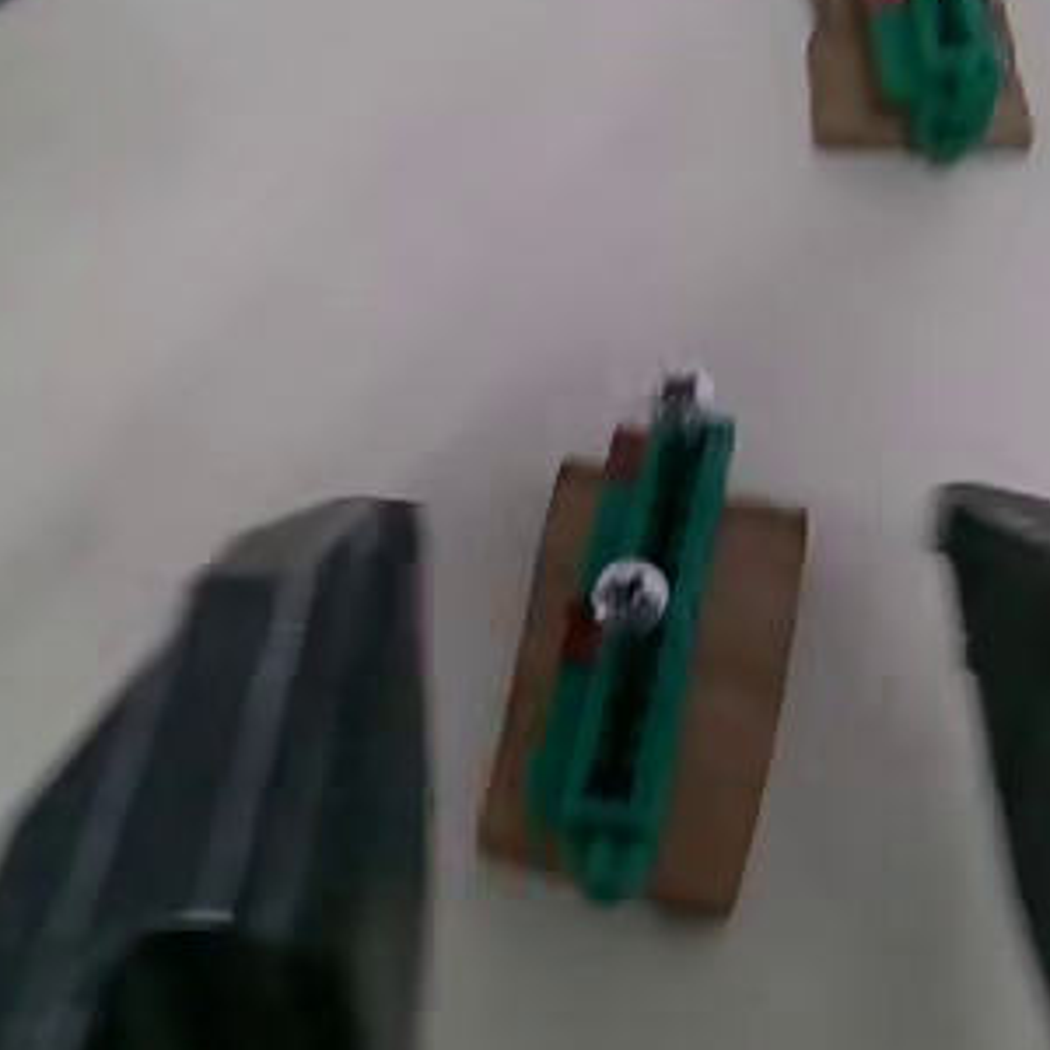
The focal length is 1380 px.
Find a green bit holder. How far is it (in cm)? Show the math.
Position in the image: (603, 768)
Endpoints: (581, 887), (673, 381)
Size in the image = √((673 - 581)² + (887 - 381)²) = 514 px
True size ≈ 4.6 cm
Distance from the camera = focal length · true size / size in the image = 1380 · 4.6 / 514 = 12.4 cm
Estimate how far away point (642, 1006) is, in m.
0.109
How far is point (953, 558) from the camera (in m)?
0.097
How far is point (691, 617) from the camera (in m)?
0.116
